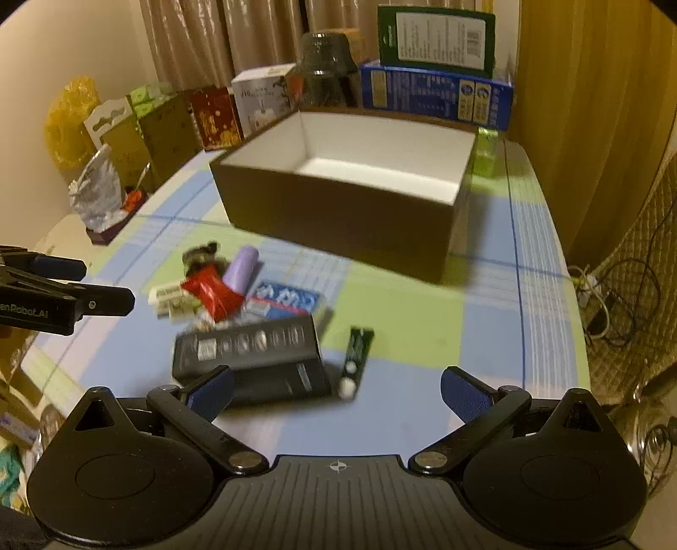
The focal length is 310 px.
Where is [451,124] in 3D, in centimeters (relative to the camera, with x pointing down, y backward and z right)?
(-26.5, -43.1, 18.2)

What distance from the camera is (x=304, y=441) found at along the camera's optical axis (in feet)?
0.871

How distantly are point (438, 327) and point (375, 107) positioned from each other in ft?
1.436

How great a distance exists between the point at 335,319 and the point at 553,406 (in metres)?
0.289

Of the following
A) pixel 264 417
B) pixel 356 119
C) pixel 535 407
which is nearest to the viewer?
pixel 535 407

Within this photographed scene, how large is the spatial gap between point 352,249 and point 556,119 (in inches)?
25.58

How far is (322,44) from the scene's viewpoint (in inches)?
17.55

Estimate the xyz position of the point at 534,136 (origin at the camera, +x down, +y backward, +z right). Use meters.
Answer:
(-0.387, -0.606, 0.492)

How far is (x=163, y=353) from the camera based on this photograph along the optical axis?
0.335m

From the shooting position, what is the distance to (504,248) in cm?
40.3

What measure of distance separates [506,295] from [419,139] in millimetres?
295

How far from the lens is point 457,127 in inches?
16.90

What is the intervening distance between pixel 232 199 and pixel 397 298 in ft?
0.901

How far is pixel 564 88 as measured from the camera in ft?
1.570

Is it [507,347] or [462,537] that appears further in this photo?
[507,347]

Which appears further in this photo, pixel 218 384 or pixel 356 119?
pixel 356 119

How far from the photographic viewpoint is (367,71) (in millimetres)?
478

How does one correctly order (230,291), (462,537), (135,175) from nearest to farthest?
(462,537), (230,291), (135,175)

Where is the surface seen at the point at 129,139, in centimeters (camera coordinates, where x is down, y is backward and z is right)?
(-62.1, -98.0, -84.9)

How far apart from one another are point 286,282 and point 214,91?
1.673 ft

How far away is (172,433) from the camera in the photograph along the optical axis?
68 mm

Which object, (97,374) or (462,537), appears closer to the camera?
(462,537)

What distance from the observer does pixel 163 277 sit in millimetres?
426
